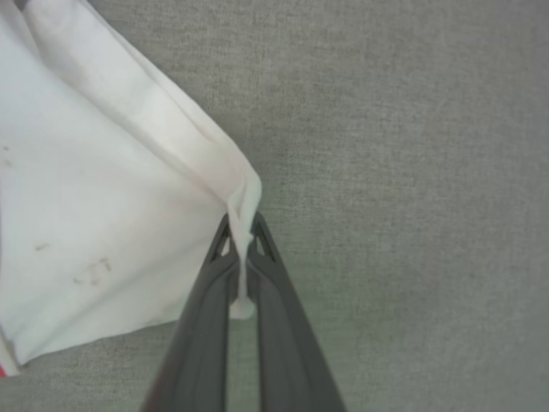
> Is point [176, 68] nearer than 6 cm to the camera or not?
no
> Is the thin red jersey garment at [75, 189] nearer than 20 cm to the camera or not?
yes
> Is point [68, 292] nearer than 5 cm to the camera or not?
no
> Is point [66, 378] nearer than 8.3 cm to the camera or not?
no
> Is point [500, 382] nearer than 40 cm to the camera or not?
yes
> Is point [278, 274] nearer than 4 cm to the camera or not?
no
